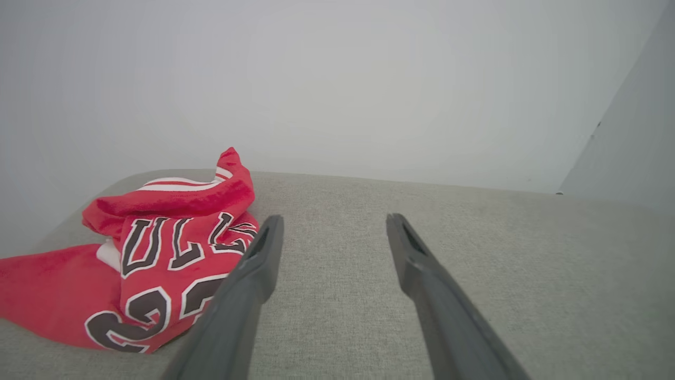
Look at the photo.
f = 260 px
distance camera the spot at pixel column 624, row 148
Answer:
approx. 22.6 in
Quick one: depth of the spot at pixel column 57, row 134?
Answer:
approx. 20.3 in
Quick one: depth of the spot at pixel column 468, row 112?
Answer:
approx. 22.4 in
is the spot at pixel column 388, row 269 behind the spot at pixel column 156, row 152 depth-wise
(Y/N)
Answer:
N
